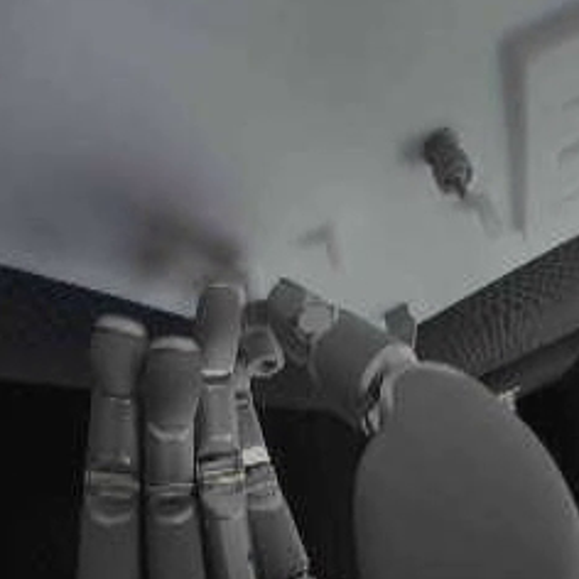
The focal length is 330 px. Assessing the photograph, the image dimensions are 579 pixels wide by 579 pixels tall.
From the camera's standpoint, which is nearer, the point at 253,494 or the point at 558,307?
the point at 253,494

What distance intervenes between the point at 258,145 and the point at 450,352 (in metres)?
0.345

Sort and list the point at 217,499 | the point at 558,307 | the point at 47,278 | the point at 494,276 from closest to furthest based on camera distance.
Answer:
the point at 217,499
the point at 47,278
the point at 494,276
the point at 558,307

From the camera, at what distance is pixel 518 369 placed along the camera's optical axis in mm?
1090

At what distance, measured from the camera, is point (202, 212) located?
11.8 centimetres

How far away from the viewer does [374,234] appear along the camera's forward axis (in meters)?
0.153

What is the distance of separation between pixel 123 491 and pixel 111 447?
0.011m

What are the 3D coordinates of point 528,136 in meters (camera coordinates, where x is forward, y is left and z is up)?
(0.106, -0.090, 0.054)

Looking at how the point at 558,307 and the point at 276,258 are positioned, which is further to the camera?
the point at 558,307

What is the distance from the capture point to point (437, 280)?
8.02 inches

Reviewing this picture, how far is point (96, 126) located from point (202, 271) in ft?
0.229

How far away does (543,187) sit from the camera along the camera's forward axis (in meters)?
0.133

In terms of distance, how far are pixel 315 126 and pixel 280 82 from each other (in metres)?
0.018

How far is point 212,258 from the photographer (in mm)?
138

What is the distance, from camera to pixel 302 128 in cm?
10.2

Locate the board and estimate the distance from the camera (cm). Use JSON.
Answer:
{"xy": [354, 30], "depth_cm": 8.0}

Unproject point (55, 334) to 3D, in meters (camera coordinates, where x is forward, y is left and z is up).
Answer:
(0.144, 0.118, -0.011)

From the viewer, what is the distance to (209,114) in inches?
3.56
